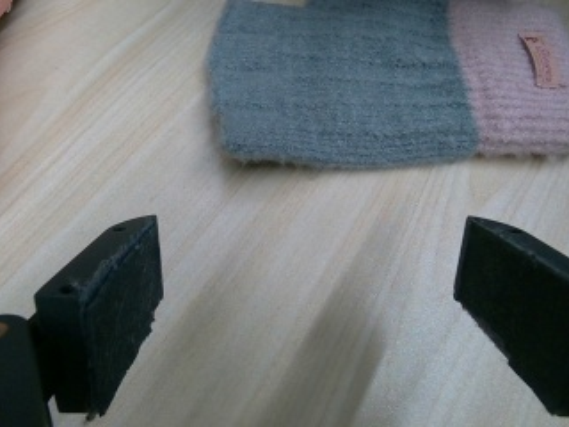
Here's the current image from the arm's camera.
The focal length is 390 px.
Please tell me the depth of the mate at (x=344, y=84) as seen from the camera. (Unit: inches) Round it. ~6 in
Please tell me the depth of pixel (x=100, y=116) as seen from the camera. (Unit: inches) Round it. ~6 in
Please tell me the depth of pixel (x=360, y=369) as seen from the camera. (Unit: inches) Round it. ~5 in
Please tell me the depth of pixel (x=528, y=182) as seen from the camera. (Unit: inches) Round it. ~6 in
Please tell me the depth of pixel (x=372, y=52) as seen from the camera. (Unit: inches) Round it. ~6 in
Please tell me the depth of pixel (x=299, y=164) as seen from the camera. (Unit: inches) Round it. ~6 in
